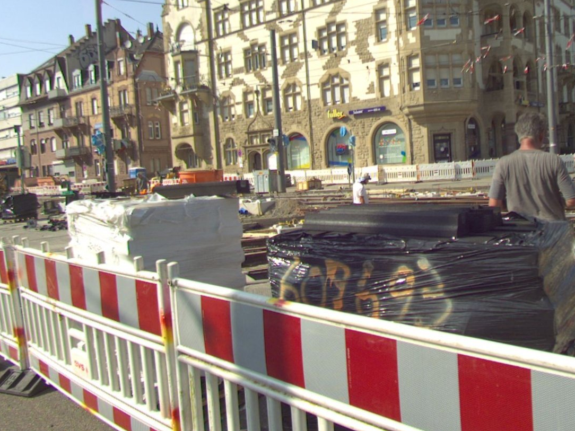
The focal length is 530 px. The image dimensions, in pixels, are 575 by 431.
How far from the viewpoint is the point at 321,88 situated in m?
38.2

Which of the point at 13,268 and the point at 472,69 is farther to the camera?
the point at 472,69

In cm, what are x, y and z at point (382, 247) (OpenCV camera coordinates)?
(193, 64, 1070)

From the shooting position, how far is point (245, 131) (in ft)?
144

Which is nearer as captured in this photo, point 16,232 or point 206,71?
point 16,232

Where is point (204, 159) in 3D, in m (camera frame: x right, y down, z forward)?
(-7.38, -4.90, 47.88)

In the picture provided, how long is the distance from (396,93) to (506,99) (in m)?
7.63

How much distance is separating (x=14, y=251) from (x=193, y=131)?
3455 centimetres

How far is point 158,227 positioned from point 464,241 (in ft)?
28.0

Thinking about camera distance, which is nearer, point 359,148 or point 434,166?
point 434,166

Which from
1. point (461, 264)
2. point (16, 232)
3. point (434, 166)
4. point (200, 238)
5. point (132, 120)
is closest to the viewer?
point (461, 264)

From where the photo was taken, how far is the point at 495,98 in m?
34.7

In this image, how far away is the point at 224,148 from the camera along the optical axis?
46.4 m

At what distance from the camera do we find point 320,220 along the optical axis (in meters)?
14.3

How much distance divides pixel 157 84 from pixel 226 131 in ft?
49.6

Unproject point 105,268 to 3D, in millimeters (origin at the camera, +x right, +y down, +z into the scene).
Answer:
(-3116, 872, 9473)

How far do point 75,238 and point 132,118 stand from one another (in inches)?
1671

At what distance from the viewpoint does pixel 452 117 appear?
105 feet

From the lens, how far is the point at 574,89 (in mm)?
54621

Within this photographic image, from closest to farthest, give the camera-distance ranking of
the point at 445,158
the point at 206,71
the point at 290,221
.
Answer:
1. the point at 290,221
2. the point at 445,158
3. the point at 206,71

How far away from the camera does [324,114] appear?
3817 cm

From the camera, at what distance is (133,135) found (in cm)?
5576

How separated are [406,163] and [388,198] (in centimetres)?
1193
